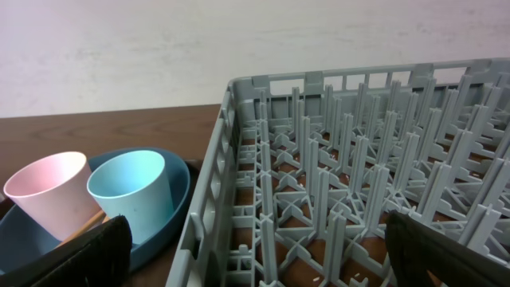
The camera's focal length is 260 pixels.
How far across, left or right, is the cup at x=119, y=174 from the jaws, in mm? Leave out the unit. Use signs: + is right.
=> -150
How far ahead, along the approach direction, is the cup at x=119, y=174 from the gripper fingers, in mm? Leave out the unit.
=> 174
